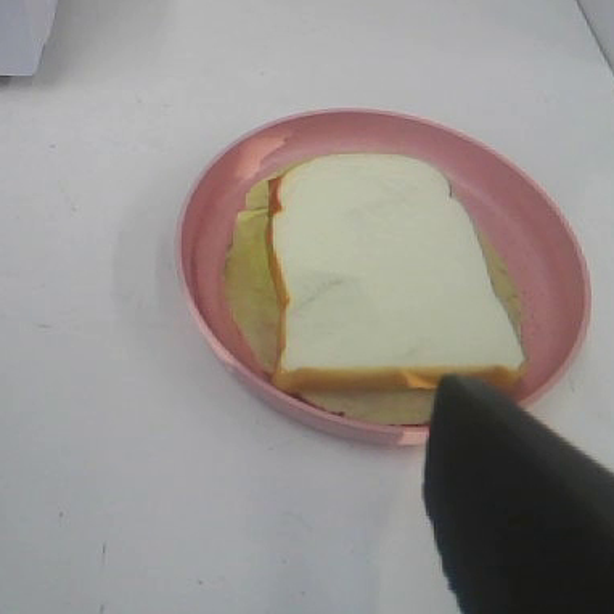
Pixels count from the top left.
finger-to-round pink plate at (216, 216) gap: 33 cm
depth to the sandwich at (384, 274): 38 cm
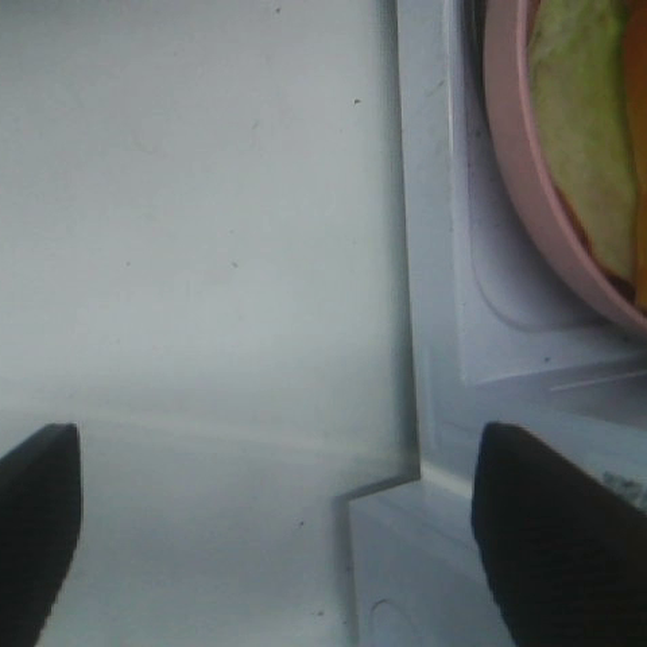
finger-to-sandwich at (607, 134) gap: 18 cm
